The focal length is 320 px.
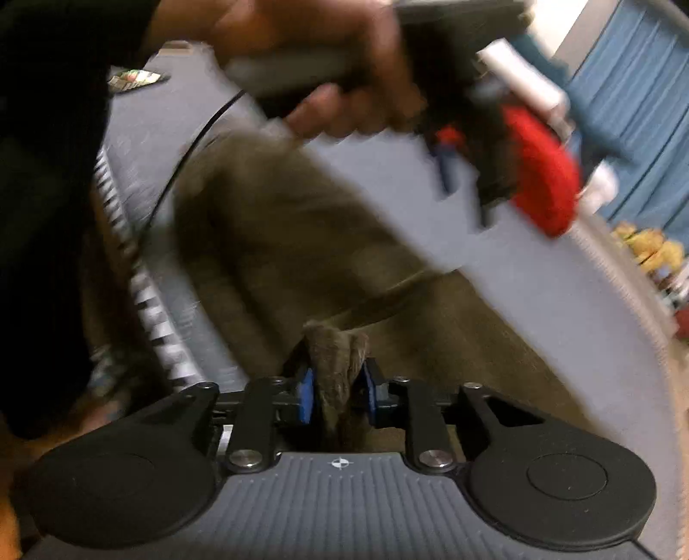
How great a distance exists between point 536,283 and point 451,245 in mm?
241

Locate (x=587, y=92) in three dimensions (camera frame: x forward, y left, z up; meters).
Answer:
(1.335, -1.554, 1.282)

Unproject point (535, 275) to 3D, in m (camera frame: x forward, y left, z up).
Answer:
(0.583, -0.391, 0.034)

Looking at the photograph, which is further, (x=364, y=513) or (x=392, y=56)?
(x=392, y=56)

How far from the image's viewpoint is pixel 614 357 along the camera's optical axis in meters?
0.564

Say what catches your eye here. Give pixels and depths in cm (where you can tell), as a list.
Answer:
- black cable [191,146]
- mattress [516,241]: 66.2 cm
- pants [275,241]

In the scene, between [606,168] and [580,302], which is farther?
[606,168]

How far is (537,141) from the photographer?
758 mm

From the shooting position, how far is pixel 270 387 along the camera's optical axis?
92 mm

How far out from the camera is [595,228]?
115.2 cm

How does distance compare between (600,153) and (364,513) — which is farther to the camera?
(600,153)

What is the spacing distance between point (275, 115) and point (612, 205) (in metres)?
2.133

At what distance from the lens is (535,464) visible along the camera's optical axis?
0.167 feet

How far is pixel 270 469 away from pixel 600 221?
1646 mm

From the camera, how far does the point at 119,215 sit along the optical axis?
0.768ft

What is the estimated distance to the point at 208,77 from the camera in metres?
0.535

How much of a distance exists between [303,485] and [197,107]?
558 mm

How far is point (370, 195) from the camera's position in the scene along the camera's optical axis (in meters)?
0.456
